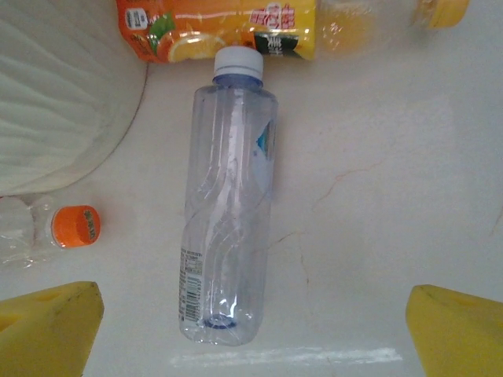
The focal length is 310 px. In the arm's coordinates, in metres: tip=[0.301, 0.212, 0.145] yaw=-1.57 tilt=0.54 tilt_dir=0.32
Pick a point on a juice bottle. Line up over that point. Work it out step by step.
Juice bottle: pixel (228, 27)
Where the gripper would land: (286, 243)
Gap right in the picture ≈ -0.030 m
Gap up in the picture ≈ 0.133 m
Picture right, in the arm's axes = (cos(yaw), sin(yaw)) = (cos(-1.57), sin(-1.57)) = (0.001, -1.000)
Picture up, in the arm's axes = (-sin(yaw), cos(yaw)) = (1.000, 0.001)
Move = gap right · picture right + gap up · picture up = -0.030 · (0.001, -1.000) + 0.133 · (1.000, 0.001) = (0.133, 0.030) m
Goal = tip + move = (0.301, 0.212) + (0.133, 0.030) = (0.434, 0.242) m
Distance to move = √(0.133² + 0.030²) = 0.136 m
Lined up already (within 0.02 m)? 0.136 ≥ 0.02, so no
